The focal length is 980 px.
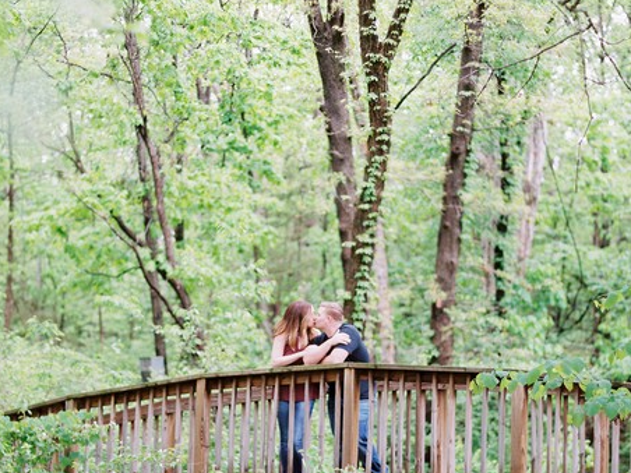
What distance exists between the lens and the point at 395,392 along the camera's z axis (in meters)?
7.96

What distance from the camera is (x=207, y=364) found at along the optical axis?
14.4 m

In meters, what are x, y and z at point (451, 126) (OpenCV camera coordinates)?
(2.04, -1.64, 14.76)

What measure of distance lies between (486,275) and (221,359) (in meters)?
6.14

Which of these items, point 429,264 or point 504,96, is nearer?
point 504,96

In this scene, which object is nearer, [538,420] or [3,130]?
[538,420]

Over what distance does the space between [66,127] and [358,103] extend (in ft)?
25.6

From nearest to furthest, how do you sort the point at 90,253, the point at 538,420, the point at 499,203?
the point at 538,420
the point at 499,203
the point at 90,253

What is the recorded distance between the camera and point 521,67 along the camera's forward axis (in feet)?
44.5

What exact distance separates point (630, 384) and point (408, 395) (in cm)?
203

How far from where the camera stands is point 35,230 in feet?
61.0

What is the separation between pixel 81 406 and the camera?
31.2 feet

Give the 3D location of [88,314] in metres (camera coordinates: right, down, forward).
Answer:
(-6.81, 2.35, 29.16)

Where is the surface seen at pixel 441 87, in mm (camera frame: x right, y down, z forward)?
(1832, -2158, 14342)

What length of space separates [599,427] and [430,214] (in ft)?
43.1

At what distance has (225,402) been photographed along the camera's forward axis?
8719mm

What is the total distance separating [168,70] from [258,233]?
3.84 meters

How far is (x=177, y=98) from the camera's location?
16.6 m

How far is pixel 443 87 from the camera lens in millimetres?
14327

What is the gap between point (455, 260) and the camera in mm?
15585

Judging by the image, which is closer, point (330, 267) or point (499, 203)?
point (499, 203)

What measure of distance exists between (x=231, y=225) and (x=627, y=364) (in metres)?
7.33

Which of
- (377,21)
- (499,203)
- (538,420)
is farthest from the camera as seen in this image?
(499,203)
